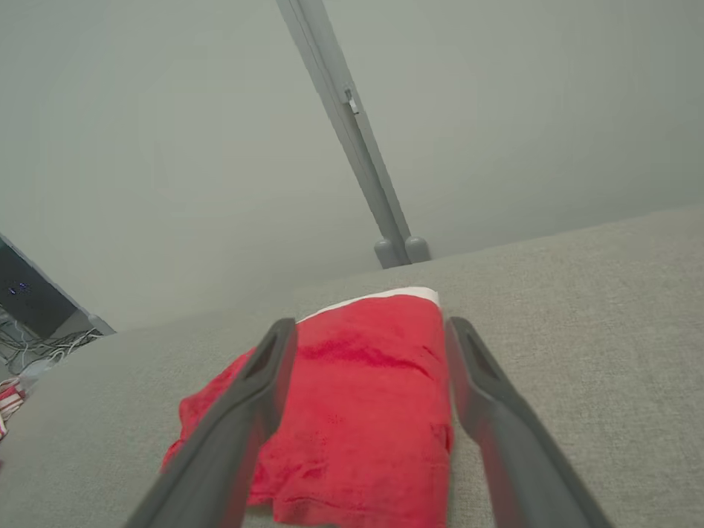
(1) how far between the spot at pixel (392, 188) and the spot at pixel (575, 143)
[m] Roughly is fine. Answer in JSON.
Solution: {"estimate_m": 0.28}
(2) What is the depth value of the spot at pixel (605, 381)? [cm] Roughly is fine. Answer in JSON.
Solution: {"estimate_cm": 20}
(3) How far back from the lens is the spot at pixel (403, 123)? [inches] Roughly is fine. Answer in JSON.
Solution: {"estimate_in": 22}
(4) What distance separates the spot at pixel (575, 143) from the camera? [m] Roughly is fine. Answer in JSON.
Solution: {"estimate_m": 0.51}
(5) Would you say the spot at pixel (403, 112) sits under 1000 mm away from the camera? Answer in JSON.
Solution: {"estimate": true}
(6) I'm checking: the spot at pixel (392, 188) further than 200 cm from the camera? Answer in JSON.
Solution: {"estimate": false}
